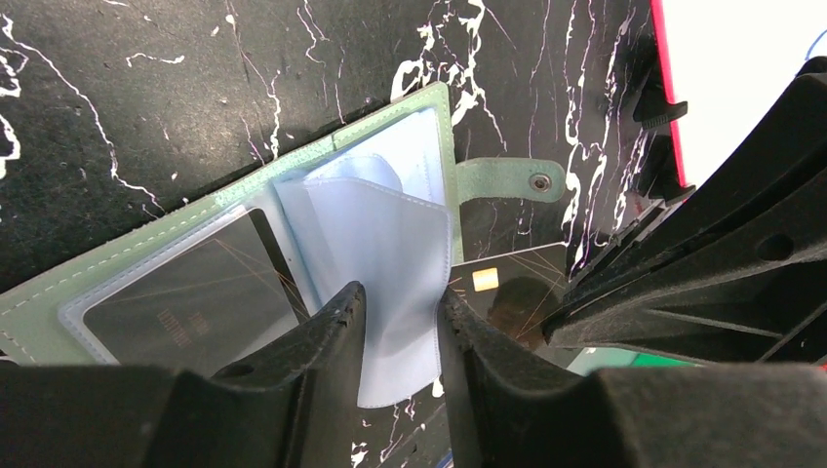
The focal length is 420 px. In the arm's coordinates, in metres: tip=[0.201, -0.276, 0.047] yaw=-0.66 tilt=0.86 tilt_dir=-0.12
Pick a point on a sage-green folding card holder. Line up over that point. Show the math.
Sage-green folding card holder: at (41, 336)
Spot straight below the gripper: (343, 256)
Offset right in the picture ≈ -0.093 m
Offset up in the picture ≈ 0.014 m (measured in the arm's xy plane; from this camera angle, the point appears below the landing spot)
Picture right, in the arm's axes = (cos(yaw), sin(yaw)) = (cos(-0.66), sin(-0.66)) = (0.790, -0.613)
Picture up, in the arm's axes = (-sin(yaw), cos(yaw)) = (0.613, 0.790)
Move = offset right × picture right + offset up × picture up = -0.093 × (0.790, -0.613) + 0.014 × (0.613, 0.790) = (-0.065, 0.068) m
New position = tip + move = (0.201, -0.276) + (-0.065, 0.068) = (0.136, -0.208) m
Length of the move = √((-0.065)² + 0.068²) = 0.094 m
Lined up before the move (within 0.02 m)? 0.094 ≥ 0.02, so no
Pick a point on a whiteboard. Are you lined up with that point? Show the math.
Whiteboard: at (739, 43)
Spot straight below the gripper: (343, 256)
Offset right in the picture ≈ 0.279 m
Offset up in the picture ≈ 0.075 m
Picture right, in the arm's axes = (cos(yaw), sin(yaw)) = (cos(-0.66), sin(-0.66)) = (0.790, -0.613)
Picture up, in the arm's axes = (-sin(yaw), cos(yaw)) = (0.613, 0.790)
Move = offset right × picture right + offset up × picture up = 0.279 × (0.790, -0.613) + 0.075 × (0.613, 0.790) = (0.266, -0.112) m
New position = tip + move = (0.201, -0.276) + (0.266, -0.112) = (0.467, -0.388) m
Length of the move = √(0.266² + (-0.112)²) = 0.289 m
Lined up (within 0.02 m)? 0.289 ≥ 0.02, so no
